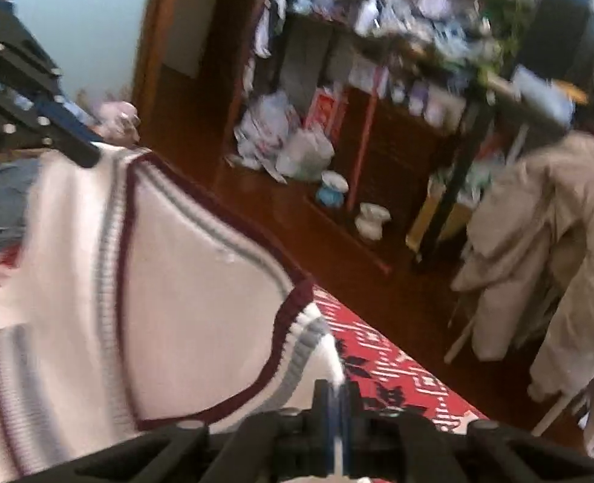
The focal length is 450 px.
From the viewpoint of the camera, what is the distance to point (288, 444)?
0.085m

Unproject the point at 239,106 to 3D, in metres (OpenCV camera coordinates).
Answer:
(-0.296, -0.681, 2.192)

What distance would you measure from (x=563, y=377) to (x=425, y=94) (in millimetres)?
1249

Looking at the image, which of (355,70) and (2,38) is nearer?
(2,38)

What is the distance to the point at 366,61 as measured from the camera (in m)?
1.796

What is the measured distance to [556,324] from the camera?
2.724 feet

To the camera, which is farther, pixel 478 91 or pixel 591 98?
pixel 478 91

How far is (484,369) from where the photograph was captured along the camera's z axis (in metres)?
1.253

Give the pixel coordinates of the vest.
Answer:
(181, 302)

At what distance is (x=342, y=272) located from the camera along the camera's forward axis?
61.34 inches

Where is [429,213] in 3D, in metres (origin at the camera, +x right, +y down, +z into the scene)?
(0.496, -0.109, 1.647)

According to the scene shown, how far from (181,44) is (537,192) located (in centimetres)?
261.7

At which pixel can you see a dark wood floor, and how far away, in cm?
(350,272), 156.7 cm

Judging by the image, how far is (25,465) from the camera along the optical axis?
0.824 ft

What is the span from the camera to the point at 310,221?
5.955 ft

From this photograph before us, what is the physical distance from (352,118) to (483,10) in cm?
76.6

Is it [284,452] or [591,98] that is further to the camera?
[591,98]

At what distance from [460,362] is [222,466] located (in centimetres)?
134.4

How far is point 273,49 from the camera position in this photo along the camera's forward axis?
208.7cm
